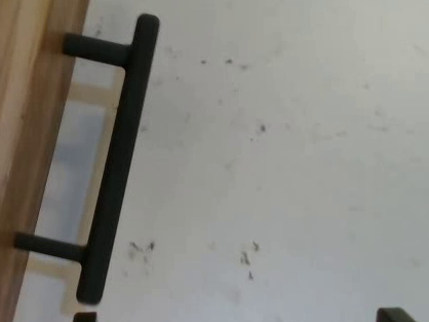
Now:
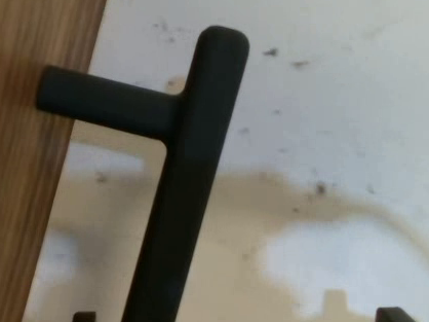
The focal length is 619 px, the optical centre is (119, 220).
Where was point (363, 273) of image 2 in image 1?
[290, 170]
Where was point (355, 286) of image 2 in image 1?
[287, 177]
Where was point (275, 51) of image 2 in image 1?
[231, 60]
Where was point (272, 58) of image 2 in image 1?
[230, 64]
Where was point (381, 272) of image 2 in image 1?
[299, 168]
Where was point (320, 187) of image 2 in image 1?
[263, 128]
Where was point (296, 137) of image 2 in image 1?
[248, 103]
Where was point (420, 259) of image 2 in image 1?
[318, 161]
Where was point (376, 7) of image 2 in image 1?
[281, 39]
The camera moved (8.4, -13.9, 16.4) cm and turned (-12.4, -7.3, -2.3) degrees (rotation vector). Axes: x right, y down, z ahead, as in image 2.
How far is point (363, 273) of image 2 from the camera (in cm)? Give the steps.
Same point in image 1: (290, 170)
Lens distortion: small
With the camera's turn undone = (290, 170) rotated by (12.4, 7.3, 2.3) degrees = (393, 34)
Parallax in y = 34 − 273 = -239 px
Pixels from centre = 34 − 220 = -186 px
Depth = (focal length × move down − pixels from centre × move ahead) ÷ parallax = (619 × (-13.9) − (-186) × 16.4) ÷ (-239) = (-8604.1 − (-3050.4)) ÷ (-239) = -5553.7 ÷ (-239) = 23.2 cm
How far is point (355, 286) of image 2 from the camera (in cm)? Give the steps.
Same point in image 1: (287, 177)
Lens distortion: small
With the camera's turn undone = (287, 177) rotated by (12.4, 7.3, 2.3) degrees = (389, 42)
Parallax in y = 42 − 286 = -244 px
Pixels from centre = 42 − 220 = -178 px
Depth = (focal length × move down − pixels from centre × move ahead) ÷ parallax = (619 × (-13.9) − (-178) × 16.4) ÷ (-244) = (-8604.1 − (-2919.2)) ÷ (-244) = -5684.9 ÷ (-244) = 23.3 cm
